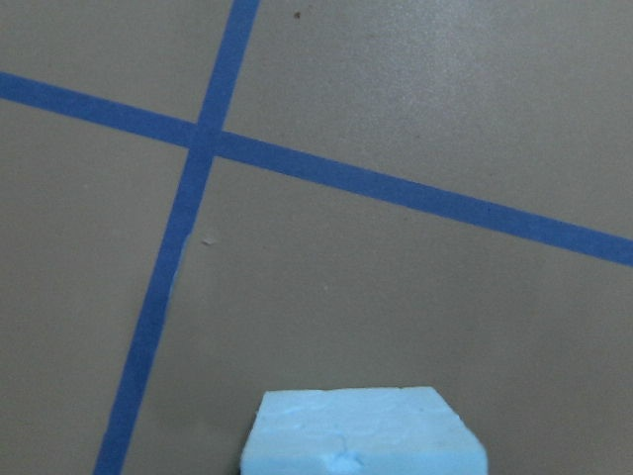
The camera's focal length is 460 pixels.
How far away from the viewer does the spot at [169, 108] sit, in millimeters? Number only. 175
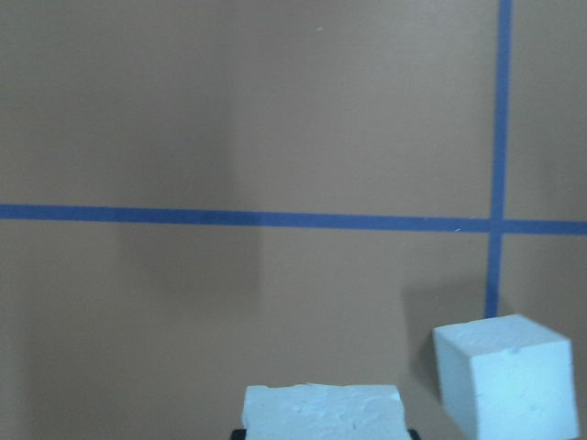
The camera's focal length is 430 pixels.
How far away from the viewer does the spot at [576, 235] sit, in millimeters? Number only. 308
